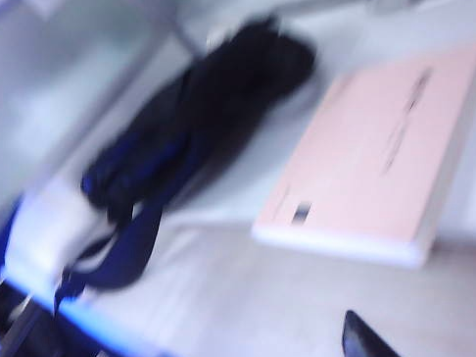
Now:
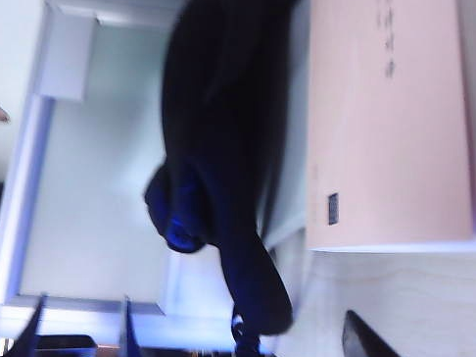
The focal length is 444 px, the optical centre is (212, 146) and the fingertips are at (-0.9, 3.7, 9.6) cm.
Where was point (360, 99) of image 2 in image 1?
[353, 172]
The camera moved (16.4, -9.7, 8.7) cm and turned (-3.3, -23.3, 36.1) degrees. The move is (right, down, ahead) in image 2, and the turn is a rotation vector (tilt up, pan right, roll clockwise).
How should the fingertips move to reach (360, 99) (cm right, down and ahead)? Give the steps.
Same point in image 1: (353, 172)
Lens distortion: small
Corrected for the turn = (353, 172) rotated by (3.3, 23.3, -36.1) degrees = (559, -25)
Disparity in x = 559 - 360 = 199 px
Pixels from centre = 559 - 212 = 347 px
Depth = (focal length * move right - pixels from centre * move ahead) / disparity = (444 * 16.4 - 347 * 8.7) / 199 = (7281.6 - 3018.9) / 199 = 4262.7 / 199 = 21.4 cm
Right of the camera = (x - centre x) * depth / focal length = (360 - 212) * 21.4 / 444 = 7.1 cm
Down from the camera = (y - centre y) * depth / focal length = (99 - 146) * 21.4 / 444 = -2.3 cm
Offset = (right, down, depth) - fingertips = (7.1, -2.3, 21.4) - (-0.9, 3.7, 9.6) = (8.0, -6.0, 11.8) cm
Between the fingers? no
